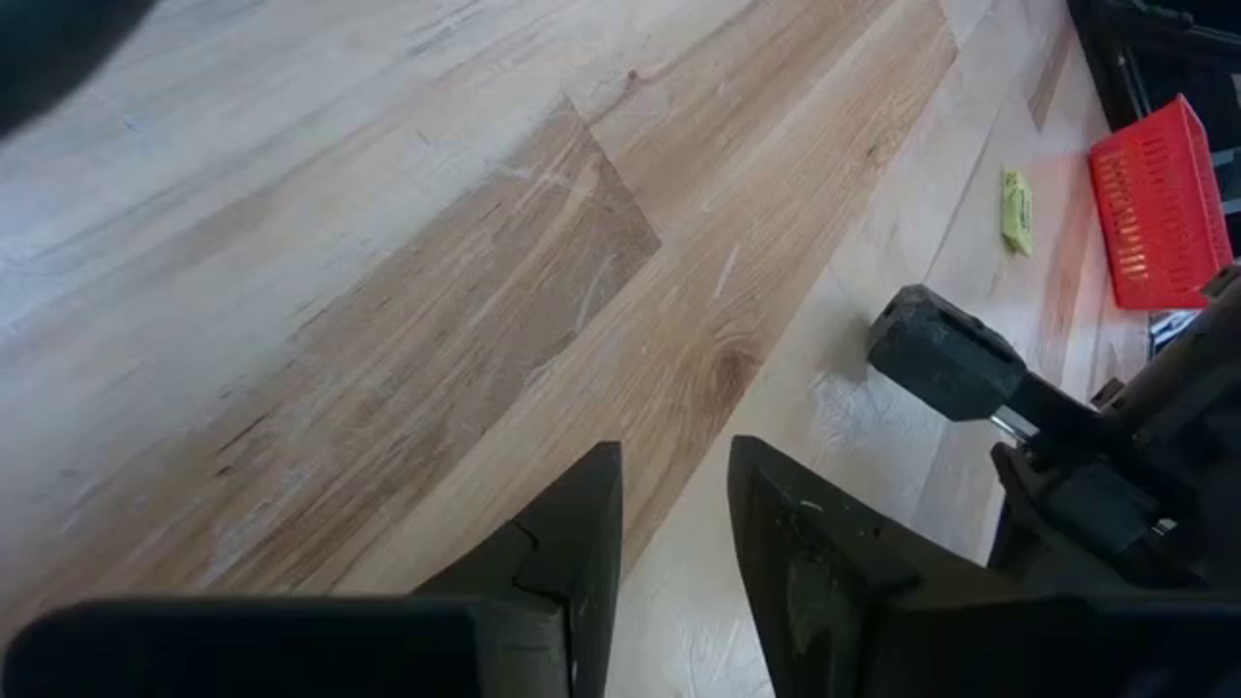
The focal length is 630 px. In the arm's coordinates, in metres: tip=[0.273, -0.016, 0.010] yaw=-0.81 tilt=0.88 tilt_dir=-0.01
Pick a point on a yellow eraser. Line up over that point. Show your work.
Yellow eraser: at (1018, 200)
Where the gripper would land: (595, 471)
Offset right in the image: about 0.267 m
Offset up in the image: about 0.145 m
Image right, in the arm's axes = (cos(yaw), sin(yaw)) = (cos(-0.81), sin(-0.81)) = (0.689, -0.724)
Image up, in the arm's axes = (-sin(yaw), cos(yaw)) = (0.724, 0.689)
Move = offset right * image right + offset up * image up = 0.267 * (0.689, -0.724) + 0.145 * (0.724, 0.689) = (0.289, -0.093) m
New position = tip + move = (0.273, -0.016) + (0.289, -0.093) = (0.562, -0.109) m
Length of the move = sqrt(0.289^2 + (-0.093)^2) = 0.304 m
Lined up before the move (within 0.02 m)? 0.304 >= 0.02, so no
